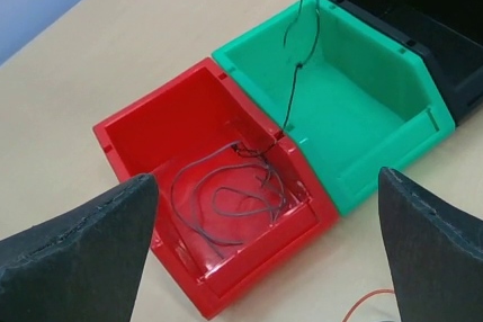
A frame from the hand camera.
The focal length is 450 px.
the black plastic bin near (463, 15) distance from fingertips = 36.4 cm.
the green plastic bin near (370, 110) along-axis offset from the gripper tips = 19.7 cm.
